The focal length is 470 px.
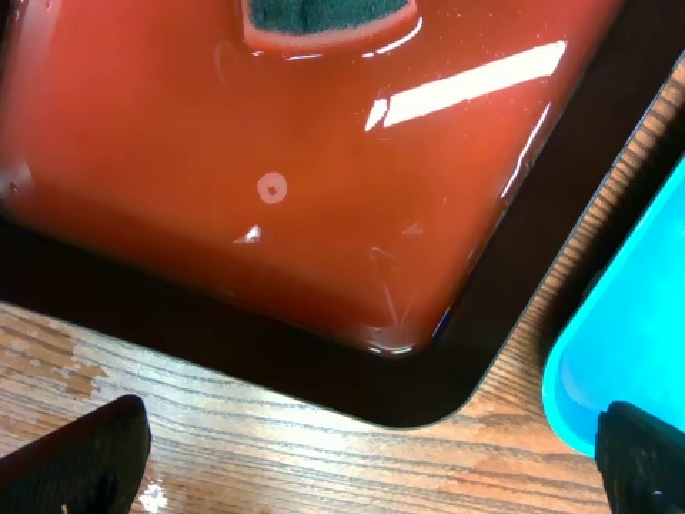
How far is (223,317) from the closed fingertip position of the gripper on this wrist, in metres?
0.092

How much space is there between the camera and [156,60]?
152 millimetres

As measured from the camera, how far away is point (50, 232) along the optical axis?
0.167 metres

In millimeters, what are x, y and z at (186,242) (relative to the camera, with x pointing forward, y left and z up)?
(172, 56, 5)

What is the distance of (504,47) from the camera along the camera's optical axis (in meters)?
0.152

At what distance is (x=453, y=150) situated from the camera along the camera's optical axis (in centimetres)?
16.4

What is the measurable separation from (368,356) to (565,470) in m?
0.128

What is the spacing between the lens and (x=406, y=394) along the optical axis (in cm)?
17.1

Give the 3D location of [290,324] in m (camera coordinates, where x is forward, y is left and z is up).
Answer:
(0.185, 0.020, -0.027)

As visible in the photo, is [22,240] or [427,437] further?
[427,437]

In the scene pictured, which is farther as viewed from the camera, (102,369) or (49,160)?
(102,369)

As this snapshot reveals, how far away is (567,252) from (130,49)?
17.4cm

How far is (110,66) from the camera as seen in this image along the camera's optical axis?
151 millimetres

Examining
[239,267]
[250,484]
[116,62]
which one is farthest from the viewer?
[250,484]

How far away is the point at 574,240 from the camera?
18.1cm

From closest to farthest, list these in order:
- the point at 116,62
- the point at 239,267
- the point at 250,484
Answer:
the point at 116,62 < the point at 239,267 < the point at 250,484

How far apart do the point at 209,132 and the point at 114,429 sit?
0.104m

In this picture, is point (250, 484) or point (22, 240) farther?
point (250, 484)

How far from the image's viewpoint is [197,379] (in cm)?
20.0

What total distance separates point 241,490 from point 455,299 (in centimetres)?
13.8

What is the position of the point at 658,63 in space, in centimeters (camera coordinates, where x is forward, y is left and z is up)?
(12.4, -8.9, 5.5)

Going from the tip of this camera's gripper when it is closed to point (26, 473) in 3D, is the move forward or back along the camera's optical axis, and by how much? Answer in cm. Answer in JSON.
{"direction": "back", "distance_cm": 2.9}

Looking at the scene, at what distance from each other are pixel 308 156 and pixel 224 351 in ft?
0.238

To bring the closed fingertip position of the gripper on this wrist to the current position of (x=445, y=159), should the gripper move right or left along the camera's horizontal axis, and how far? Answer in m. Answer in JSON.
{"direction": "right", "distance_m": 0.032}

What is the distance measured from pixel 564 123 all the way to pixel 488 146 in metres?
0.027

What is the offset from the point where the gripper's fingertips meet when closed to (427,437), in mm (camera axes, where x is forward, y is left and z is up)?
(120, -34, -51)

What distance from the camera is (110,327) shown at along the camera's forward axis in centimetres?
14.5
